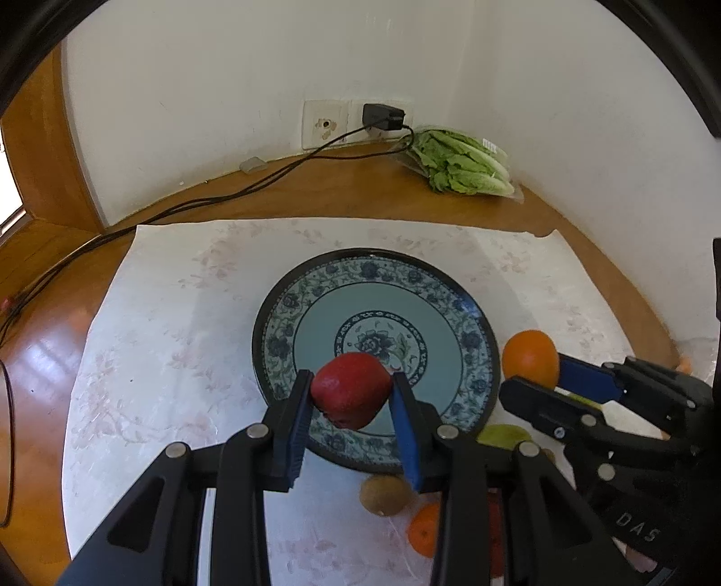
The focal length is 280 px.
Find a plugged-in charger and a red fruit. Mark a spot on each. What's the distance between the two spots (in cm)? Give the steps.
Plugged-in charger: pixel (381, 116), depth ≈ 37.7 cm
Red fruit: pixel (351, 387), depth ≈ 10.0 cm
Offset across the image ≈ 35.2 cm
Depth offset = 37.7 − 10.0 = 27.7 cm
Straight-line distance = √(offset across the image² + depth offset²) = √(35.2² + 27.7²) = 44.8 cm
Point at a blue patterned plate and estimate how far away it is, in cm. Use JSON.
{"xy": [384, 304], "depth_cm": 21.8}
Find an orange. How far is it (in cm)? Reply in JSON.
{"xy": [529, 357], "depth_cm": 11.0}
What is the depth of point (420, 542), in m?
0.10
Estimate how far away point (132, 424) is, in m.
0.13
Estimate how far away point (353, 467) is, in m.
0.13
